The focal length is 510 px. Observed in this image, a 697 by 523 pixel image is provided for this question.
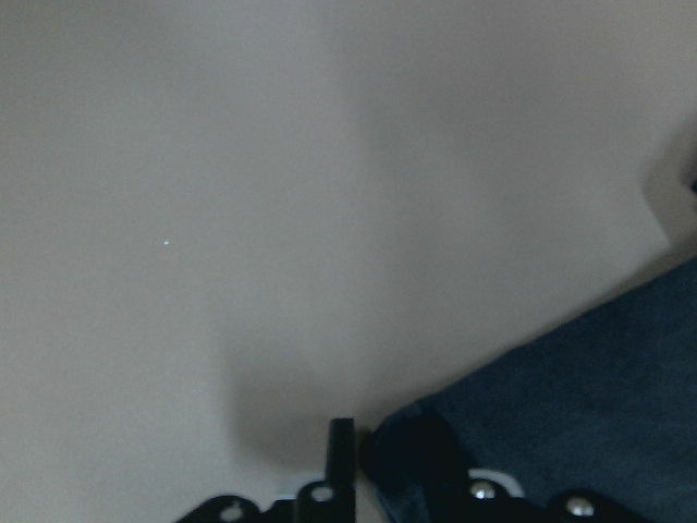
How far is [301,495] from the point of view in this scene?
11.2cm

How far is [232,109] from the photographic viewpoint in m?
0.16

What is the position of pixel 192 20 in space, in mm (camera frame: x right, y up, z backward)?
(-50, 78, -162)

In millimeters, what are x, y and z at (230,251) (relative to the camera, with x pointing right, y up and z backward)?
(-36, 4, -154)

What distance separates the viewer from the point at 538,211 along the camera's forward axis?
0.545 ft

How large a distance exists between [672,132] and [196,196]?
0.526ft

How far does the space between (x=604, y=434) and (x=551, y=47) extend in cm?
12.9

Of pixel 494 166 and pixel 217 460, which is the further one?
pixel 494 166

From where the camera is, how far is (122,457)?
0.14m

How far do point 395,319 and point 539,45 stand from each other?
10.6cm

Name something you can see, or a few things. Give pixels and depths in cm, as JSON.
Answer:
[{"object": "dark hem", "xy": [420, 451], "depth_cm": 14.6}]

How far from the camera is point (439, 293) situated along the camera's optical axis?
0.521 ft

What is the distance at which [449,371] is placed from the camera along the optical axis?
15.6 centimetres

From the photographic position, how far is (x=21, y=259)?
0.15 metres

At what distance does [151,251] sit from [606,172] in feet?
0.49

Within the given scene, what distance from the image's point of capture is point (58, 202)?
0.496ft
